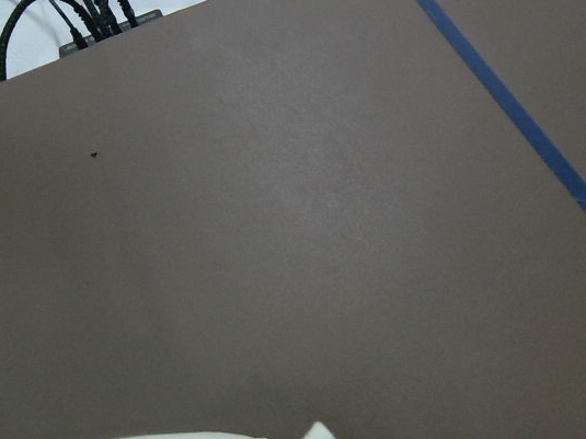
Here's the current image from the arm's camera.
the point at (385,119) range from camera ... 275 mm
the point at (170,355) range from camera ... 232 mm
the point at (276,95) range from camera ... 288 mm
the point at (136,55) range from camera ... 310 mm
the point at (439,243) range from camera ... 243 mm
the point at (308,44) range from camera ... 302 mm
